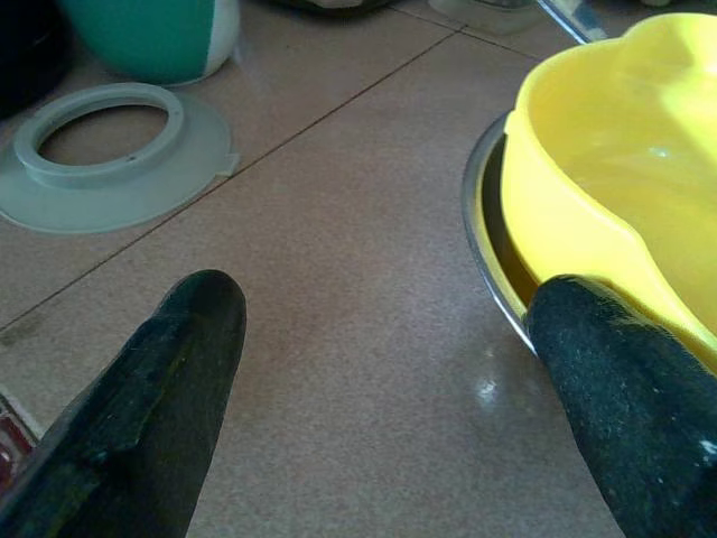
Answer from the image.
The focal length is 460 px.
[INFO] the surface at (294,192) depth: 19.1 cm
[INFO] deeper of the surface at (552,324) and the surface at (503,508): The surface at (503,508)
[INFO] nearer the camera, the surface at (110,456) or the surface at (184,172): The surface at (110,456)
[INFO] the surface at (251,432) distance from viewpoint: 13.0 cm
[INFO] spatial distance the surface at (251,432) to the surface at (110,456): 8.2 cm
